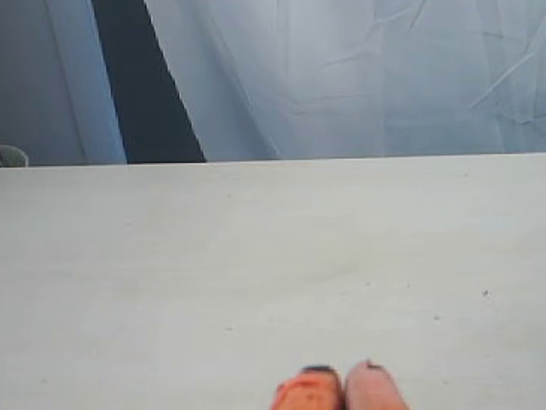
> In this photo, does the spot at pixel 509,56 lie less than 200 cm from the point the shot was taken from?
Yes.
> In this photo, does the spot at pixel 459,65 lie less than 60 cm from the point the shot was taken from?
No.
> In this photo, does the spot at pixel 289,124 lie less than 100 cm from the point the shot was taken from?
Yes.
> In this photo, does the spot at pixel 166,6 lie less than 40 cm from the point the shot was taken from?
No.
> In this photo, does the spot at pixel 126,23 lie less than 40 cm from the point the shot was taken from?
No.
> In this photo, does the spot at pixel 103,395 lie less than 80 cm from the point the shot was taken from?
Yes.
